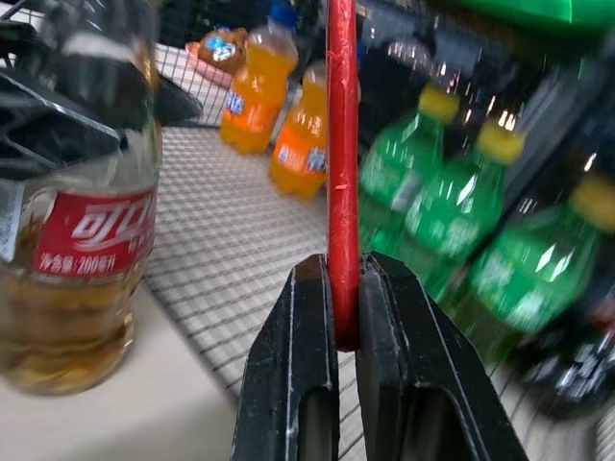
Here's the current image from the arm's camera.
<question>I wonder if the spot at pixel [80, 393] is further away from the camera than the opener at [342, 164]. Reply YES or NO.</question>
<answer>YES</answer>
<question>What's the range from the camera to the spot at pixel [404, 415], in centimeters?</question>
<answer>6.0</answer>
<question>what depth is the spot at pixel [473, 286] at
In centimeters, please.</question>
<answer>26.3</answer>
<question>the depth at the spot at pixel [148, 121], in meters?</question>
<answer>0.130</answer>
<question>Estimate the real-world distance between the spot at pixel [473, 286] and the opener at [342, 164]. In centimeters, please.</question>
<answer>21.7</answer>
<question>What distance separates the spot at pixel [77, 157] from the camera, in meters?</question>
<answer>0.112</answer>
